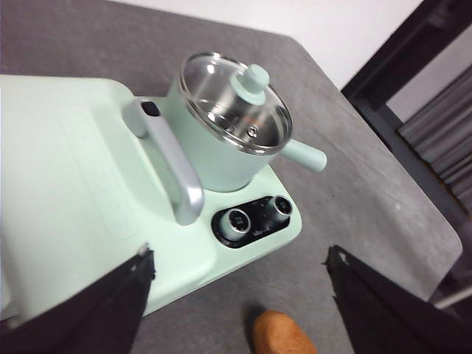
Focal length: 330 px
With the gripper as reference, the lid sits to the left.
The axial distance from the jaws to the lid is 296 millimetres.
